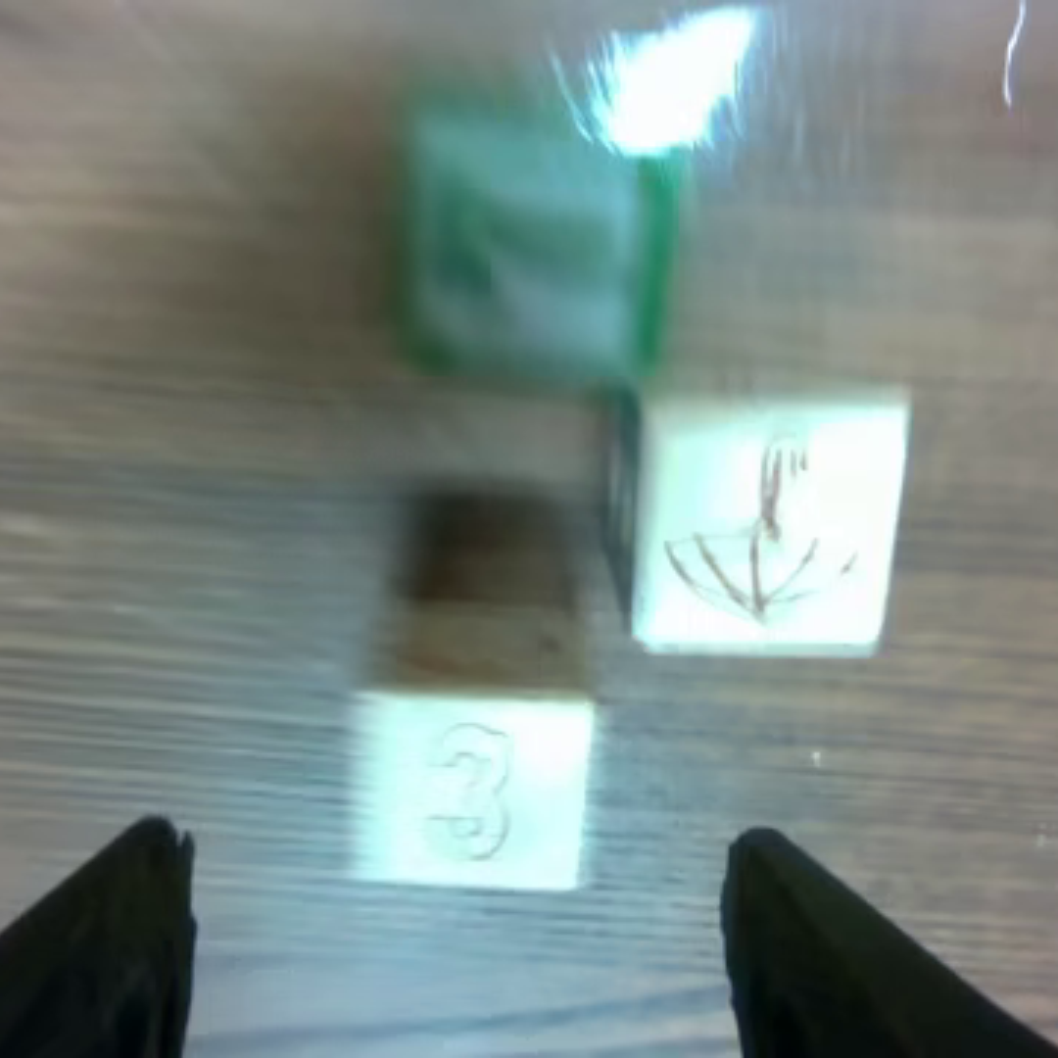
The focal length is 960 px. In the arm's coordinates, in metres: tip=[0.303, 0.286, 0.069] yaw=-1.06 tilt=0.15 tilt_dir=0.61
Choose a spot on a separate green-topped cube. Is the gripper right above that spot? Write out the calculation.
Separate green-topped cube: at (539, 210)
Where the gripper would land: (486, 710)
Offset right in the picture ≈ 0.006 m
Offset up in the picture ≈ 0.064 m
Picture right, in the arm's axes = (cos(yaw), sin(yaw)) = (cos(-1.06), sin(-1.06)) = (0.489, -0.872)
Picture up, in the arm's axes = (-sin(yaw), cos(yaw)) = (0.872, 0.489)
Move = offset right × picture right + offset up × picture up = 0.006 × (0.489, -0.872) + 0.064 × (0.872, 0.489) = (0.059, 0.026) m
Goal = tip + move = (0.303, 0.286) + (0.059, 0.026) = (0.362, 0.312) m
Length of the move = √(0.059² + 0.026²) = 0.064 m
Lined up (within 0.02 m)? 0.064 ≥ 0.02, so no
